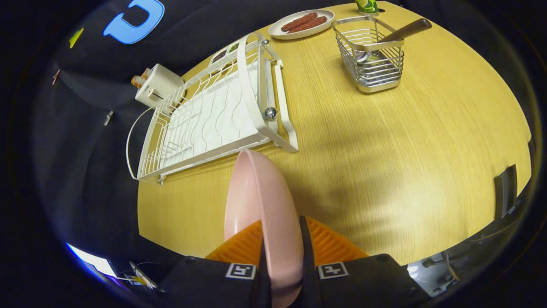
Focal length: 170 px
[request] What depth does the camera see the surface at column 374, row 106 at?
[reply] 20.6 centimetres from the camera.
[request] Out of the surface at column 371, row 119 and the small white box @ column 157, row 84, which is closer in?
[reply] the surface at column 371, row 119
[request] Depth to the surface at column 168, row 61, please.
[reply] Close to 59.6 centimetres.
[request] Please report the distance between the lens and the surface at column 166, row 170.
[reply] That's 30.8 centimetres.
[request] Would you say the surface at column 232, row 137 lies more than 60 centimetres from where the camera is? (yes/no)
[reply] No.
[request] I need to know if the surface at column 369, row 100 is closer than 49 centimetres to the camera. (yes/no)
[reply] Yes.
